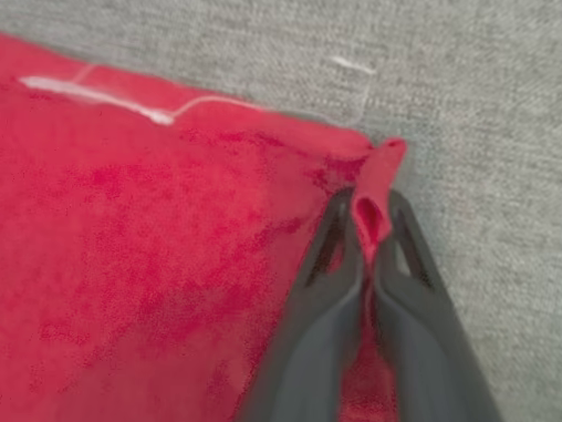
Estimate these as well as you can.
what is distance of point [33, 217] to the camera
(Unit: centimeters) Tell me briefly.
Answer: It's roughly 10.7 centimeters from the lens.
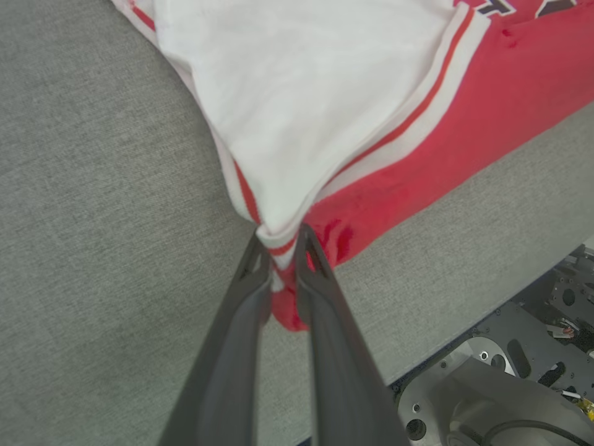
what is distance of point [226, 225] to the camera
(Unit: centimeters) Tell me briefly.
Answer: It's roughly 14.1 centimeters from the lens.
